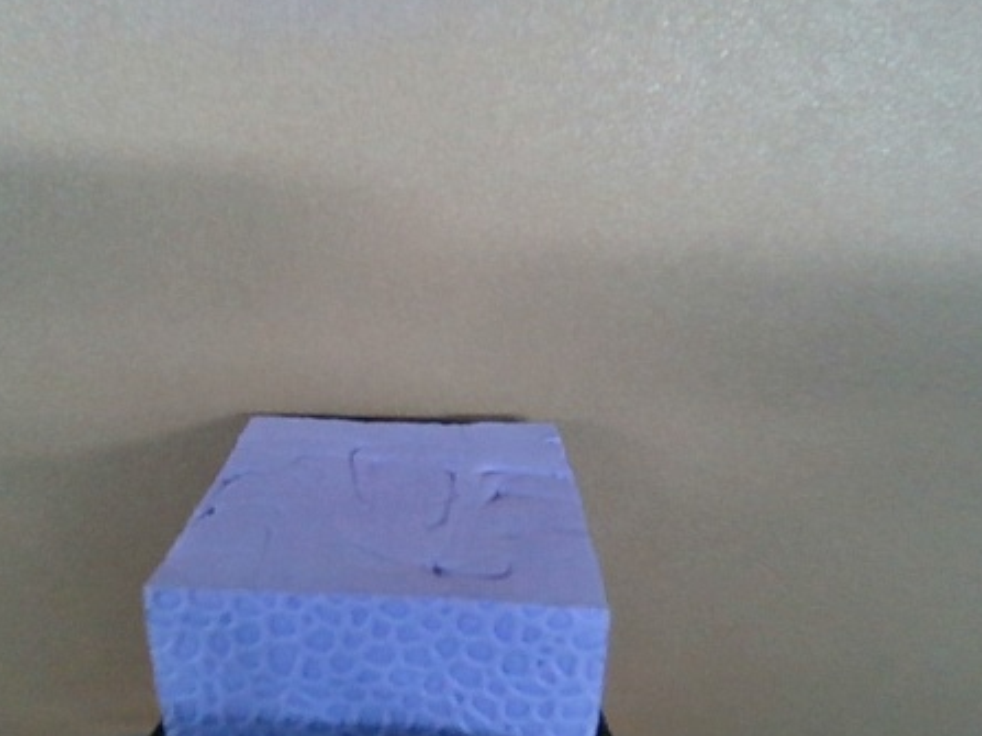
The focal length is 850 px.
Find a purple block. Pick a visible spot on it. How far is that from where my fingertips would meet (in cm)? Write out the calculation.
Where the fingertips would meet: pixel (395, 722), depth ≈ 16.4 cm
Purple block: pixel (376, 605), depth ≈ 10.7 cm
Forward = object depth - fingertip depth = 10.7 - 16.4 = -5.7 cm
Right of the fingertips ≈ 0.1 cm
Down from the fingertips ≈ -3.7 cm
Straight-line distance = √(forward² + right² + down²) = √((-5.7)² + 0.1² + (-3.7)²) = 6.8 cm
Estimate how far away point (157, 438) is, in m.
0.17
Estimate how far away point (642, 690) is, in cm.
19.2
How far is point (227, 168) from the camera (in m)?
0.15
